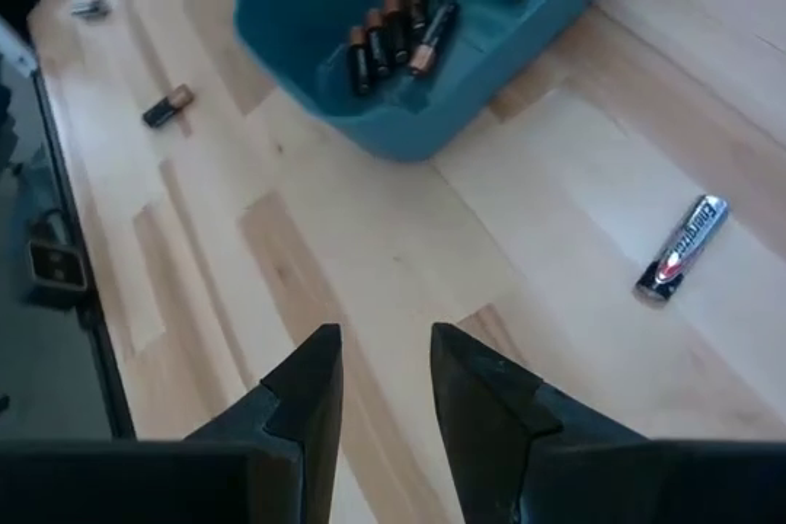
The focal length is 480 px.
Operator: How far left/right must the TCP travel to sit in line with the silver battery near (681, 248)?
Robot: Right: 5.4 in.
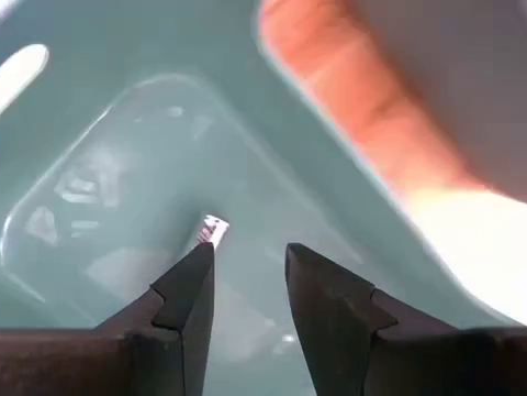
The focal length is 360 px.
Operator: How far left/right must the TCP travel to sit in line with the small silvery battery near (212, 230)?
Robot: Left: 0.4 in.
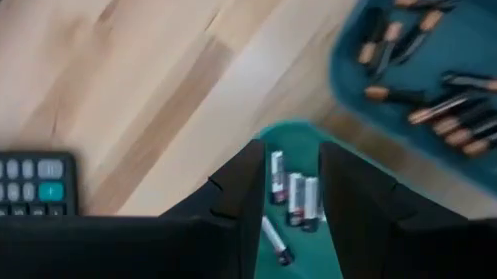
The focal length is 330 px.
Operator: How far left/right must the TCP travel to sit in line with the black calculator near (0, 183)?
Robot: Left: 10.2 in.
